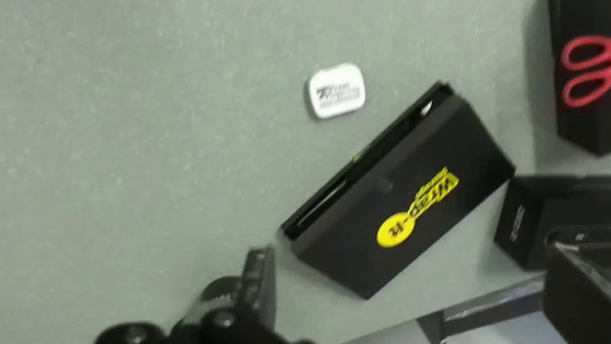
Depth to the cup @ (221, 288), please. Use centimetres. In camera coordinates, the cup @ (221, 288) has a depth of 61.3 cm.
i need the depth for the surface at (226, 227)
Use centimetres. Along the camera's viewing axis, the surface at (226, 227) is 61.6 cm out.
Estimate depth: the surface at (363, 302). Use centimetres. In this image, the depth of the surface at (363, 302) is roughly 70.3 cm.
